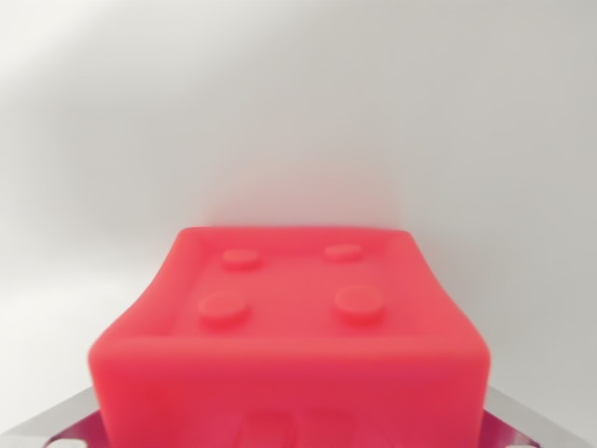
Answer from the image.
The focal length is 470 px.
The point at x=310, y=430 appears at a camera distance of 3 inches.
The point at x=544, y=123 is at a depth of 4 inches.
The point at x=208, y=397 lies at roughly 3 inches from the camera.
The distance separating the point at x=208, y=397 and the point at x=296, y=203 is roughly 2 inches.
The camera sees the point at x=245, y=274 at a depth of 4 inches.
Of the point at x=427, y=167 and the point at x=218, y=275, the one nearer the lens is the point at x=218, y=275.
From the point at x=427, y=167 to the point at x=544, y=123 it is 1 inch.
